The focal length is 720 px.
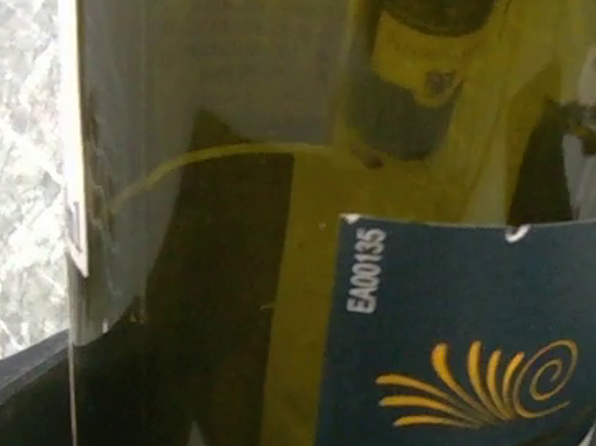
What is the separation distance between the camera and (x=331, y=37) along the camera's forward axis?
6.5 centimetres

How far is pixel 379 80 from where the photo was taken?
6.6 cm

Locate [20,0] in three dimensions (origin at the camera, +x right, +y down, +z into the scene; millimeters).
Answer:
(-187, -152, 517)

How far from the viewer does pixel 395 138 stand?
67 mm

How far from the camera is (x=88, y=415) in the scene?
0.098 m

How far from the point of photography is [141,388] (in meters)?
0.087

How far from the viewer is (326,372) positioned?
0.250ft

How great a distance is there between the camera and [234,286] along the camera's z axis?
0.249 feet

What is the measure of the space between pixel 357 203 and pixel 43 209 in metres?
0.394

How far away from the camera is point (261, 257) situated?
0.074 m

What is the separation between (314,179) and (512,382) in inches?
1.26

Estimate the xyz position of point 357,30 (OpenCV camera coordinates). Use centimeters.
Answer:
(0.5, -1.7, 6.4)

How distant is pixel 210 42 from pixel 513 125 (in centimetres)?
3.0

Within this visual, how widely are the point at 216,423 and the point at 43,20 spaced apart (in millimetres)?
483

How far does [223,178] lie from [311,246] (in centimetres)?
1.1

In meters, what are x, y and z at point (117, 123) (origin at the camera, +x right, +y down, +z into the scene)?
(-0.018, -0.010, 0.077)

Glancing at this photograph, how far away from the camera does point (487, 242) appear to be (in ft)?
0.232
